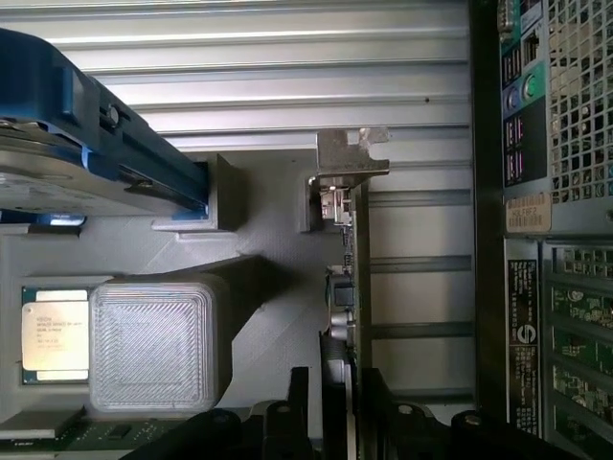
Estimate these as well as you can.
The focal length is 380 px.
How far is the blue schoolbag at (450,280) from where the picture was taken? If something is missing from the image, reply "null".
null
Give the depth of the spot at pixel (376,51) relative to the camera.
22.9 cm.
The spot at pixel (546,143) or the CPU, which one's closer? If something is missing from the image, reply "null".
The spot at pixel (546,143).
